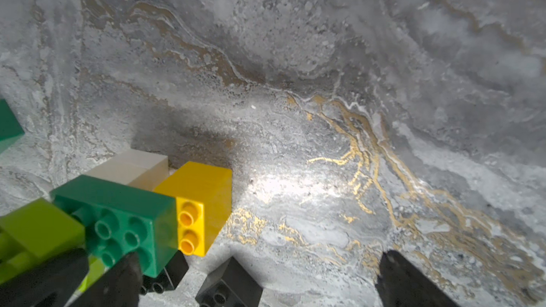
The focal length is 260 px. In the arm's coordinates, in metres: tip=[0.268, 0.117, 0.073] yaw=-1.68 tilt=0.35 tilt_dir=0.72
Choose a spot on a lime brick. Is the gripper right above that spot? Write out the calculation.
Lime brick: pixel (38, 231)
Spot straight below the gripper: (293, 183)
Error right in the picture ≈ -0.106 m
Error up in the picture ≈ -0.004 m
Picture right, in the arm's axes = (cos(yaw), sin(yaw)) = (cos(-1.68), sin(-1.68)) = (-0.109, -0.994)
Picture up, in the arm's axes = (-sin(yaw), cos(yaw)) = (0.994, -0.109)
Move = error right × picture right + error up × picture up = -0.106 × (-0.109, -0.994) + (-0.004) × (0.994, -0.109) = (0.008, 0.106) m
Target = tip + move = (0.268, 0.117) + (0.008, 0.106) = (0.276, 0.223) m
Length of the move = √(0.008² + 0.106²) = 0.106 m
Lined up (within 0.02 m)? 0.106 ≥ 0.02, so no
